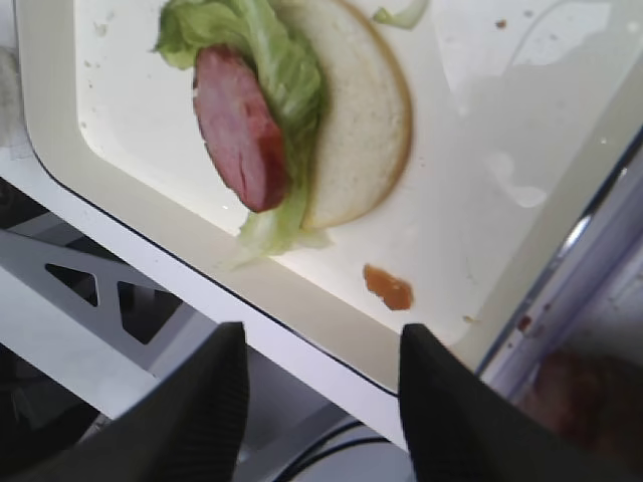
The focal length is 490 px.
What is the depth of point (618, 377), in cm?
15.1
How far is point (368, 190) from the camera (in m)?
0.182
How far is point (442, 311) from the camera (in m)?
0.203
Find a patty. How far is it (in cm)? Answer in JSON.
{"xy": [238, 125], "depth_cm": 16.3}
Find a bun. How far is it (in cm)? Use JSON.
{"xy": [357, 121], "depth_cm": 17.3}
